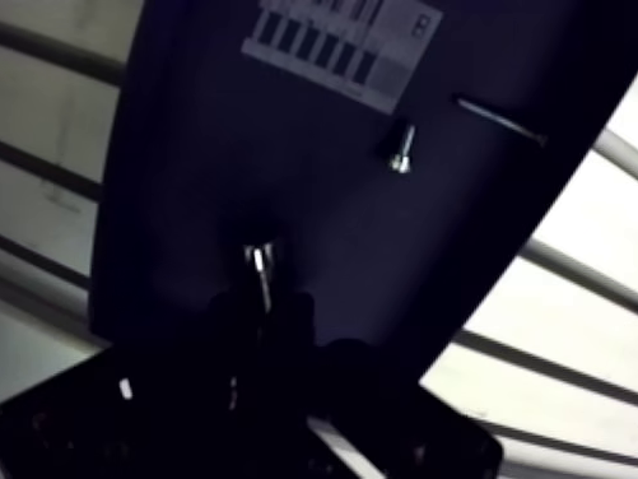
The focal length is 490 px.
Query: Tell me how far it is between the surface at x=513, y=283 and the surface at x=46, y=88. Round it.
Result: Around 20 cm, point to point.
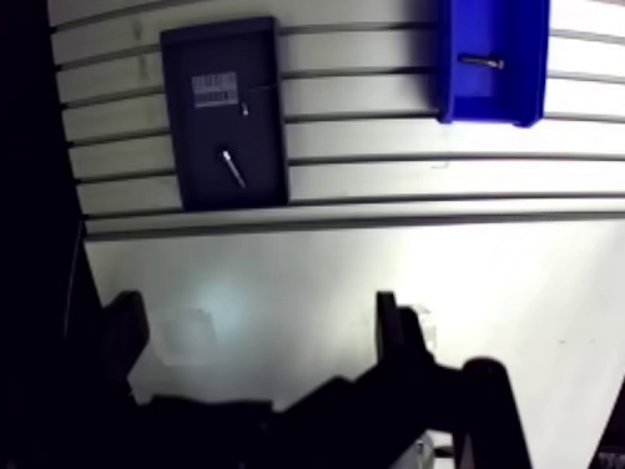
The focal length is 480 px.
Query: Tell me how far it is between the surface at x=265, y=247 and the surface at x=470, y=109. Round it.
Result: Around 29 cm, point to point.
